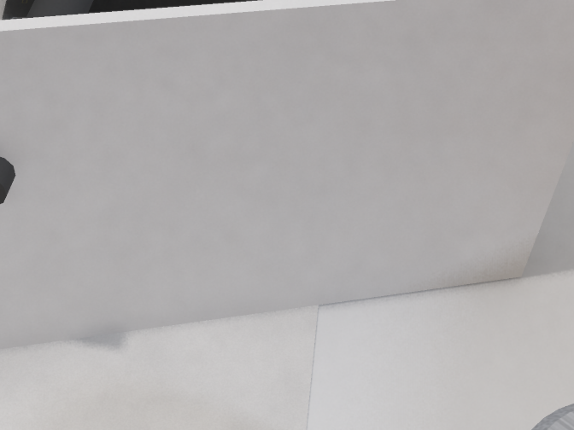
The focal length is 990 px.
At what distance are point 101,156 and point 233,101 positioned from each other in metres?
0.053

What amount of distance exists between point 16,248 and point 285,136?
0.115m

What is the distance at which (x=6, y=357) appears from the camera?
1.420 ft

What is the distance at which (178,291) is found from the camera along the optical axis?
43.4 cm

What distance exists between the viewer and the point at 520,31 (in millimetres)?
366

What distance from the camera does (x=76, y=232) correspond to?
1.285 feet

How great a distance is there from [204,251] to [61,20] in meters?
0.130

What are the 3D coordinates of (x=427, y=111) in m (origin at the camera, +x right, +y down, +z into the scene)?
(0.055, -0.040, 0.386)

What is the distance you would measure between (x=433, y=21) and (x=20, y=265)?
18.8 centimetres

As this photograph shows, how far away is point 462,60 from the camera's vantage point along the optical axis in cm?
37.0

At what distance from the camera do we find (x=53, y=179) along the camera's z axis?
0.368m

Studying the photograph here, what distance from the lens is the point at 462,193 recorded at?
42.7cm

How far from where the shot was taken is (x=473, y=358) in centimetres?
45.2

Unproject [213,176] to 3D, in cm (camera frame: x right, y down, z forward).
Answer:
(-2.8, -1.5, 38.6)

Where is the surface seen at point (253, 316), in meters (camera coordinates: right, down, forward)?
(-0.016, 0.047, 0.457)

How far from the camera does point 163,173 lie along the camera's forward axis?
1.242ft

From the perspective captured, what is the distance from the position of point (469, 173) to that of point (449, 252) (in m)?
0.051
